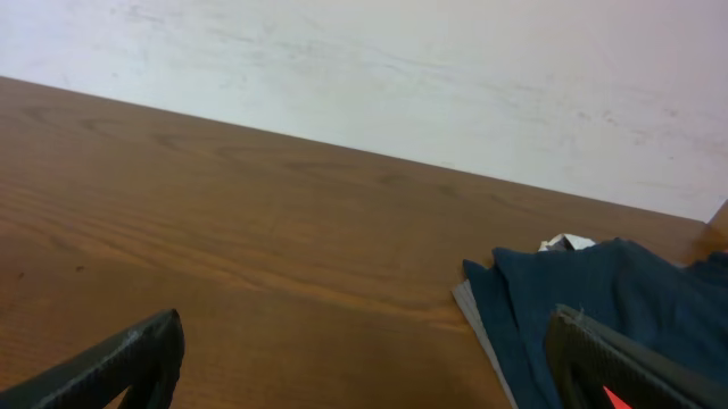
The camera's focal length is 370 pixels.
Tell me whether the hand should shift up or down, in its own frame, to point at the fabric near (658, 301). Down.
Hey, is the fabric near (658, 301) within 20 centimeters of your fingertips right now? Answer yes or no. No.
